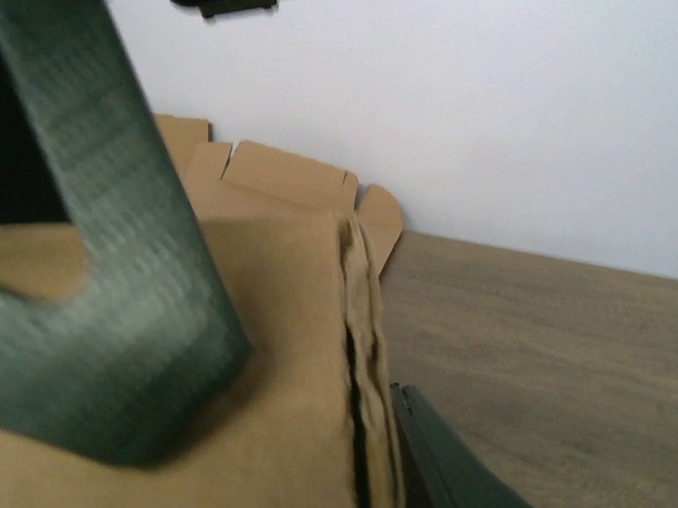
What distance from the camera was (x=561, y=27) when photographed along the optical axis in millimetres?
390

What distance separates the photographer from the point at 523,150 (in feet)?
1.466

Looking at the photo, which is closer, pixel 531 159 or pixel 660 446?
pixel 660 446

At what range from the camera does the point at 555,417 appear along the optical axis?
0.262m

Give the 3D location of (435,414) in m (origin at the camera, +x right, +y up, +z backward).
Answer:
(0.017, -0.029, -0.077)

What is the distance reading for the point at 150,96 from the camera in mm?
651

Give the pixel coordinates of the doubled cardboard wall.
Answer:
(360, 355)

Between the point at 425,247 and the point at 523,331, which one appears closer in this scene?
the point at 523,331

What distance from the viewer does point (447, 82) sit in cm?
45.2

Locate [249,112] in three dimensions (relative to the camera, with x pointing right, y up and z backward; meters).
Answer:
(-0.119, 0.189, -0.579)

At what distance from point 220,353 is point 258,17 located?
0.565 meters

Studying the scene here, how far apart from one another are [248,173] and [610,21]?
40.0 centimetres

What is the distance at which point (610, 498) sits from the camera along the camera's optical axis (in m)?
0.215

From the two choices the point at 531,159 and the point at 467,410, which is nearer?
the point at 467,410

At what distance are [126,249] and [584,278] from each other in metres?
0.447

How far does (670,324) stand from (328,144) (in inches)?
15.52

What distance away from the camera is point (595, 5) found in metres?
0.373

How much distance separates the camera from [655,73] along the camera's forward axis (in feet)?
1.229
